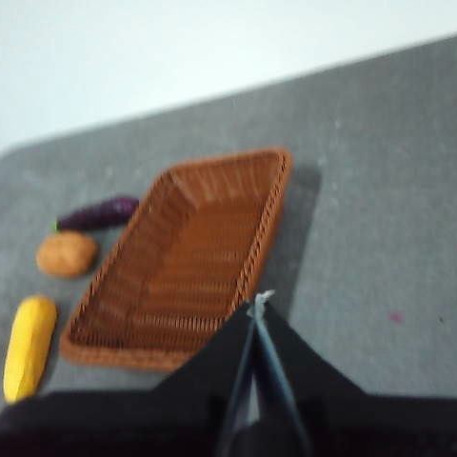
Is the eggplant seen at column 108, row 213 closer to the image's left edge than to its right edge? yes
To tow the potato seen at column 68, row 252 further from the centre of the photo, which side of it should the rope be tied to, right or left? left
